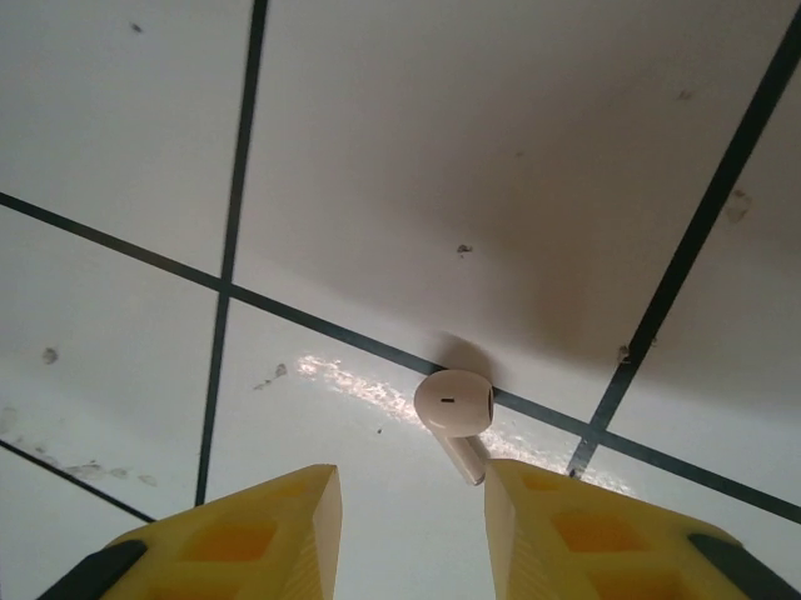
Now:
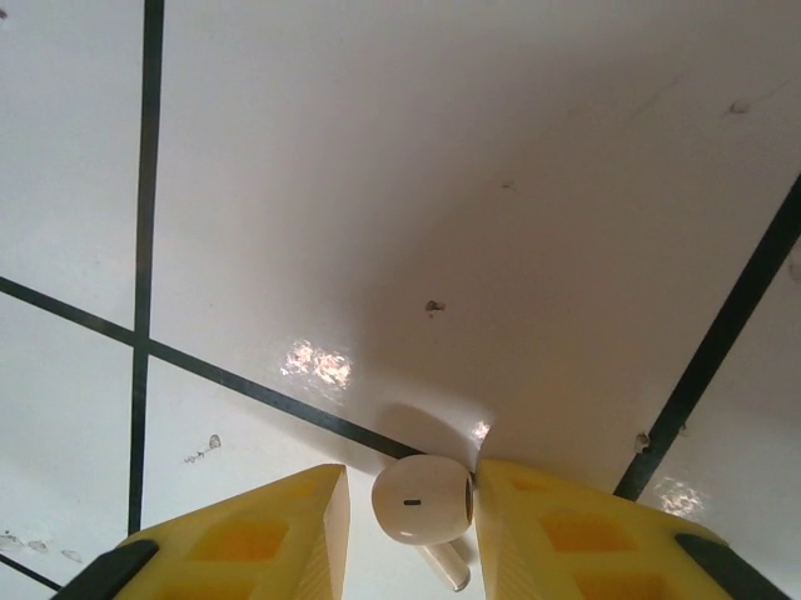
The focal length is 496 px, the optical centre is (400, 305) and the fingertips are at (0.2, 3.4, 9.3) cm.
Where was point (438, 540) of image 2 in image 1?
[465, 433]
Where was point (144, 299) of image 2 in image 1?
[230, 250]
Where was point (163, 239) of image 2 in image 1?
[251, 202]
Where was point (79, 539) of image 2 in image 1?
[155, 464]
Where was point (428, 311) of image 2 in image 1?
[459, 253]
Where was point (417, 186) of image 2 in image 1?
[453, 155]
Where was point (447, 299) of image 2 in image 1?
[474, 243]
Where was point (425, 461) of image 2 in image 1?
[458, 374]
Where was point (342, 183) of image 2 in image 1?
[396, 154]
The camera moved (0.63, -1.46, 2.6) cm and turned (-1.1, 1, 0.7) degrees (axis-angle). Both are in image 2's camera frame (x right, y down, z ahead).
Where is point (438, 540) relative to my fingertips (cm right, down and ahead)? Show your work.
In image 1: (465, 433)
Lens distortion: small
Corrected for the turn = (465, 433) rotated by (1.1, -1, -0.7) degrees = (457, 422)
Parallax in y = 422 - 540 = -118 px
Pixels from centre = 422 - 305 = 117 px
Depth = (focal length · move down - pixels from centre · move ahead) / parallax = (496 · (-1.46) - 117 · 2.6) / (-118) = (-724.16 - 304.2) / (-118) = -1028.36 / (-118) = 8.7 cm
Right of the camera = (x - centre x) · depth / focal length = (438 - 400) · 8.7 / 496 = 0.7 cm
Down from the camera = (y - centre y) · depth / focal length = (540 - 305) · 8.7 / 496 = 4.1 cm
Offset = (right, down, depth) - fingertips = (0.7, 4.1, 8.7) - (0.2, 3.4, 9.3) = (0.5, 0.7, -0.6) cm
Would closing now pinch that exact spot? yes
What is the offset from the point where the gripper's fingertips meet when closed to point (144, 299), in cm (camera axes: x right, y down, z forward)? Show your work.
In image 1: (230, 250)
Lens distortion: small
Corrected for the turn = (230, 250) rotated by (1.1, -1, -0.7) degrees = (219, 242)
Parallax in x = 219 - 144 = 75 px
Pixels from centre = 219 - 400 = -181 px
Depth = (focal length · move right - pixels from centre · move ahead) / parallax = (496 · 0.63 - (-181) · 2.6) / 75 = (312.48 - (-470.6)) / 75 = 783.08 / 75 = 10.4 cm
Right of the camera = (x - centre x) · depth / focal length = (144 - 400) · 10.4 / 496 = -5.4 cm
Down from the camera = (y - centre y) · depth / focal length = (299 - 305) · 10.4 / 496 = -0.1 cm
Offset = (right, down, depth) - fingertips = (-5.4, -0.1, 10.4) - (0.2, 3.4, 9.3) = (-5.6, -3.5, 1.1) cm
Would closing now pinch that exact spot? no
